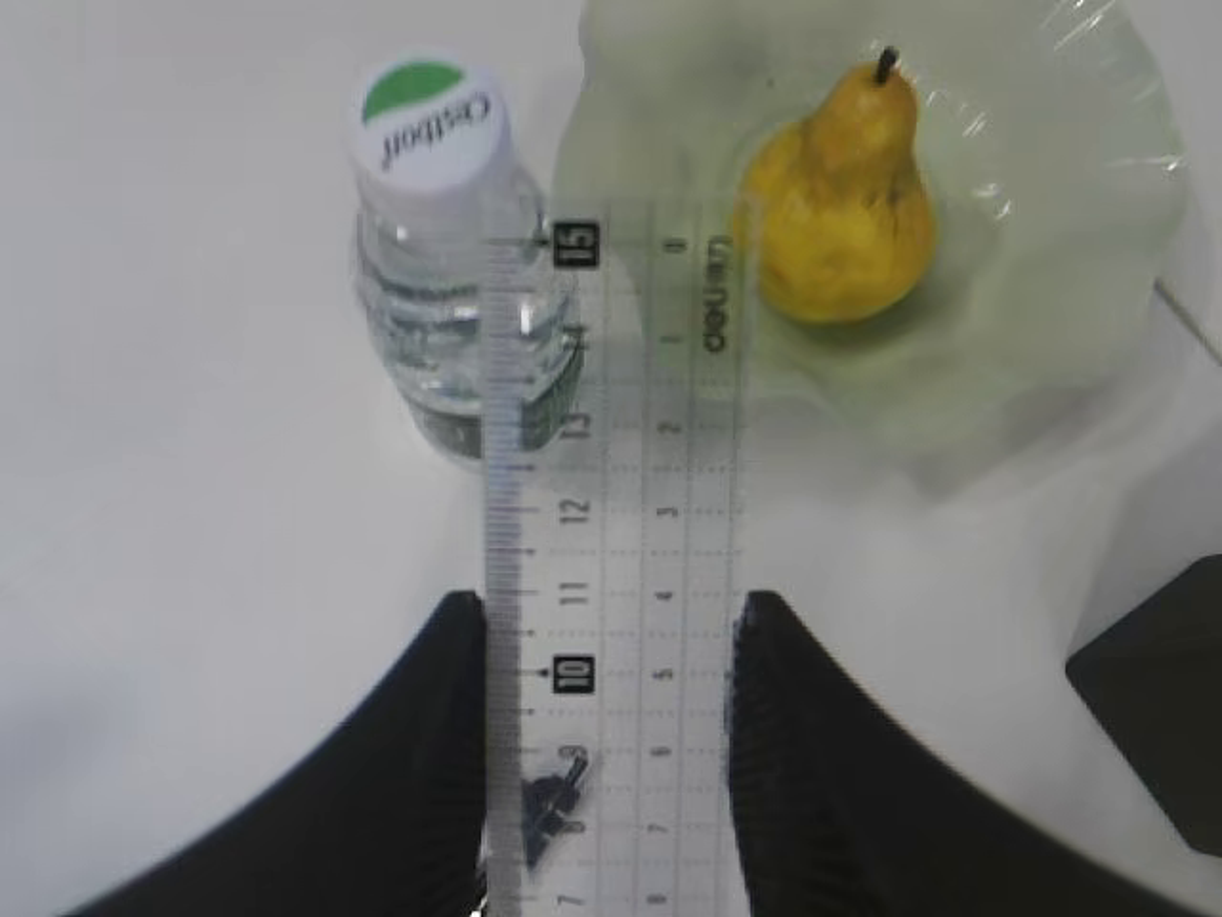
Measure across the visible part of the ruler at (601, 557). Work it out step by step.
Actual size ~ 3.1 cm
Endpoints: (487, 557), (737, 557)
Size in the image = 737 - 487 = 250 px
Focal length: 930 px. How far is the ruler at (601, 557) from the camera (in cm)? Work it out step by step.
Depth = focal length * actual size / size in the image = 930 * 3.1 / 250 = 11.5 cm
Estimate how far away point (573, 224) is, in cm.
10.5
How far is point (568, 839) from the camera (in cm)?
12.1
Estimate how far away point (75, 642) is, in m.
0.32
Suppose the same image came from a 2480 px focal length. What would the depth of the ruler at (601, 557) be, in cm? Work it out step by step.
Depth = focal length * actual size / size in the image = 2480 * 3.1 / 250 = 30.8 cm
